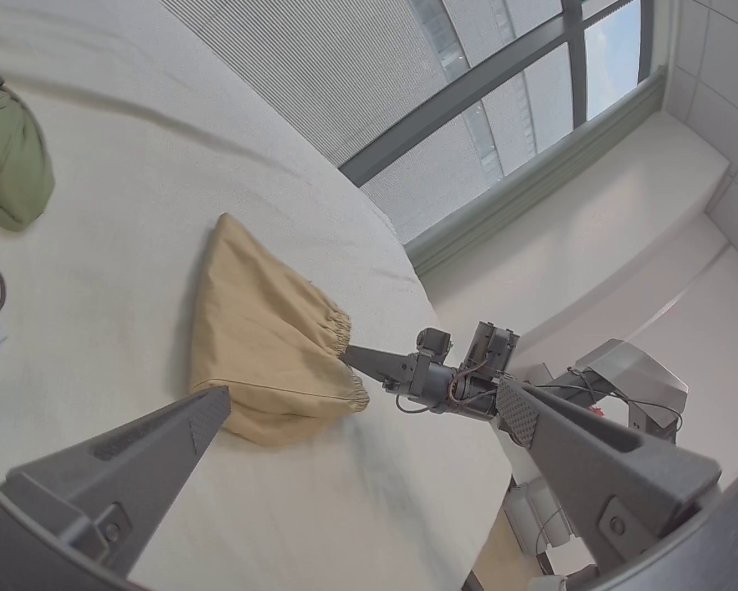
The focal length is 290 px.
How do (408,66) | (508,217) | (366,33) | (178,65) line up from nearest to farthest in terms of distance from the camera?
(178,65), (366,33), (408,66), (508,217)

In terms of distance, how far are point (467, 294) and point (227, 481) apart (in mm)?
2108

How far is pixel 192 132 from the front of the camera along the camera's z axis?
0.393 metres

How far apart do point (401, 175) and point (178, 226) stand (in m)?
1.416

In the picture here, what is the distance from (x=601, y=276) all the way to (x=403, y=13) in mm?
1996

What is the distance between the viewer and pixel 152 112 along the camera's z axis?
1.030 feet

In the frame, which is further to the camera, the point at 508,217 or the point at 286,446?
the point at 508,217

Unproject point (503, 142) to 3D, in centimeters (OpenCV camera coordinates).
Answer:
(86.9, -93.6, 155.6)

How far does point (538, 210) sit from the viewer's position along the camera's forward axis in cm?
195.3

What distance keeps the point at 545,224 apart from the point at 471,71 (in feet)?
4.141

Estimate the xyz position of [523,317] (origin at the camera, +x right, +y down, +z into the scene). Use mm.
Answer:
(1089, 183, 1924)

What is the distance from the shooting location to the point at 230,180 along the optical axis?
44.1cm

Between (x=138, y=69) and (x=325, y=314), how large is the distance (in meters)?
0.541

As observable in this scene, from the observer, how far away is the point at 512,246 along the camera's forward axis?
202.4 centimetres

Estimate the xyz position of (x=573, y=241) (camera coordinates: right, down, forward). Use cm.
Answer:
(148.2, -33.8, 180.6)

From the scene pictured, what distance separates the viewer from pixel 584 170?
1.799 meters

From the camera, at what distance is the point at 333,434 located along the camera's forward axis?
1.214ft

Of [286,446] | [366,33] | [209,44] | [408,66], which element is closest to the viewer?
[286,446]

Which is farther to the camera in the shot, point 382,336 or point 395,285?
point 395,285

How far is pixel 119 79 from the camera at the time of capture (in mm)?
264

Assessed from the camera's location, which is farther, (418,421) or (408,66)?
(408,66)

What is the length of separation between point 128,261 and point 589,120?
250.0 cm

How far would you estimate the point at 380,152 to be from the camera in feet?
4.443
